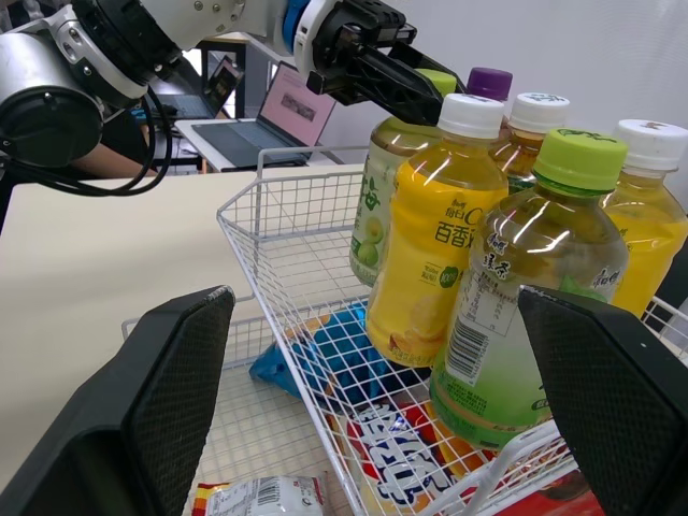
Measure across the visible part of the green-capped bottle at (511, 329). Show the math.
Real size: about 15.3 cm
Endpoints: (458, 436), (608, 137)
Apparent size = sqrt((608 - 458)^2 + (436 - 137)^2) = 335 px
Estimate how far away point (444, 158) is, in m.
0.207
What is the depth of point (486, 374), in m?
0.191
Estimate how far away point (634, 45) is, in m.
0.631
